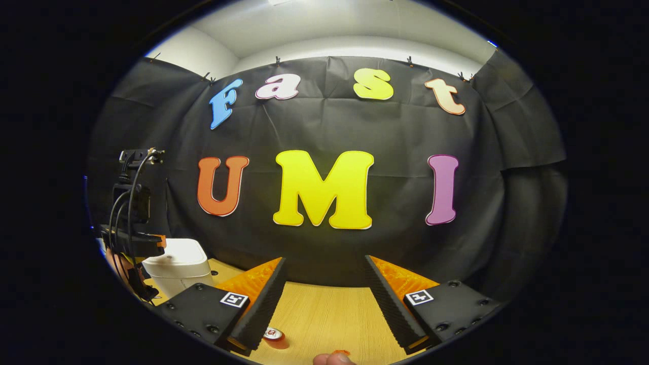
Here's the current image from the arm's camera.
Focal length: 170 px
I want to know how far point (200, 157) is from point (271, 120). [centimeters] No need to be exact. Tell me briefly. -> The distance separating point (200, 157) and point (271, 120) is roughly 45 centimeters.
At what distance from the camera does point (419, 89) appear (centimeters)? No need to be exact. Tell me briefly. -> Seen from the camera, point (419, 89) lies at a depth of 59 centimeters.
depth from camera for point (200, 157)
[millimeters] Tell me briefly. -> Point (200, 157) has a depth from the camera of 654 millimeters.
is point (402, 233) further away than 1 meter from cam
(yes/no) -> No.
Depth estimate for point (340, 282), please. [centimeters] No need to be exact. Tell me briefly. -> Point (340, 282) is at a depth of 60 centimeters.
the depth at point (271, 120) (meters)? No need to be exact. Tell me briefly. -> Point (271, 120) is at a depth of 0.63 meters.
